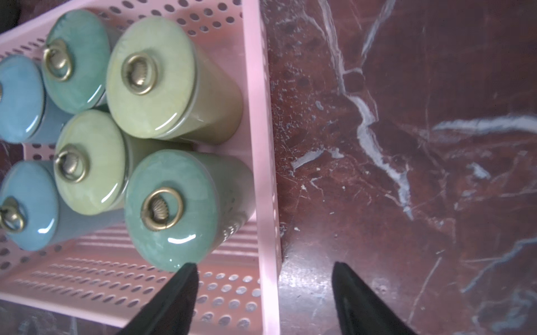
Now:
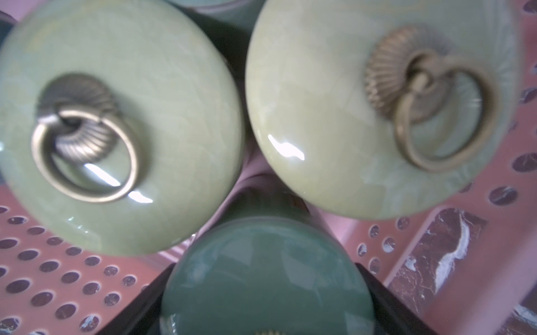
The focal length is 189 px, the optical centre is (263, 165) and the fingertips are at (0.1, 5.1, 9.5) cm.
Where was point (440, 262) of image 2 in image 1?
[358, 137]
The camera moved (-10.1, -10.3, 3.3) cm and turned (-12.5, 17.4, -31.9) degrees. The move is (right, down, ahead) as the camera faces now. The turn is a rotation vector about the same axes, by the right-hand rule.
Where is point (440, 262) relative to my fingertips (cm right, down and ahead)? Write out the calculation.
Same point in image 1: (358, 137)
Lens distortion: small
Without the rotation = (358, 137) rotated by (12.5, -17.4, 31.9) degrees = (309, 137)
Disparity in x = 309 - 440 = -131 px
Pixels from centre = 309 - 263 = 46 px
Depth = (focal length × move right - pixels from centre × move ahead) / disparity = (189 × (-10.1) - 46 × 3.3) / (-131) = (-1908.9 - 151.8) / (-131) = -2060.7 / (-131) = 15.7 cm
Right of the camera ≈ 14.7 cm
Down from the camera ≈ 7.6 cm
From the fingertips = (right, down, depth) - fingertips = (14.7, 7.6, 15.7) - (0.1, 5.1, 9.5) = (14.6, 2.5, 6.2) cm
Would the fingertips close on that exact spot? no
